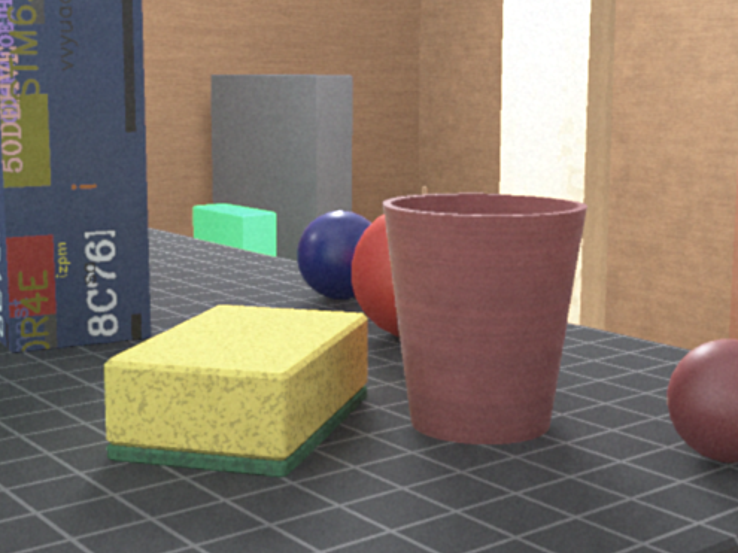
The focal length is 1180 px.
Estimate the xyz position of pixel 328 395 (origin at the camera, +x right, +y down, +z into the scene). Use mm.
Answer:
(-16, 48, 472)

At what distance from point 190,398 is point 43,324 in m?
0.21

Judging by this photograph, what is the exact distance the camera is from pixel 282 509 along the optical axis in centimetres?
39.8

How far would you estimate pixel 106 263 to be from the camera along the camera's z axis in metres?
0.63

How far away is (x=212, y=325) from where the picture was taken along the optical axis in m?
0.50

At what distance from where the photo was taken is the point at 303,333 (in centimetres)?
48.6

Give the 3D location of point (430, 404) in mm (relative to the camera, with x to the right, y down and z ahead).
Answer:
(24, 51, 472)

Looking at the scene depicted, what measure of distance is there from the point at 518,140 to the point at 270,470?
2.31 m

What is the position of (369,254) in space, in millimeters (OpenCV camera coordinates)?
(0, -12, 622)

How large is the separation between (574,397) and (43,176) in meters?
0.29

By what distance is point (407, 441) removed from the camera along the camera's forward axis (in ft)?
1.54

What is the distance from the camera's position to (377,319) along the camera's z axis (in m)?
0.63

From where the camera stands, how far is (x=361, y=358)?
0.52 meters

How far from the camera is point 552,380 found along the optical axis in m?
0.47

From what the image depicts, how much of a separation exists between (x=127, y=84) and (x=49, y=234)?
8.9cm

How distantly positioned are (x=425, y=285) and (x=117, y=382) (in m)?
0.12

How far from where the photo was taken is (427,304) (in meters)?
0.46
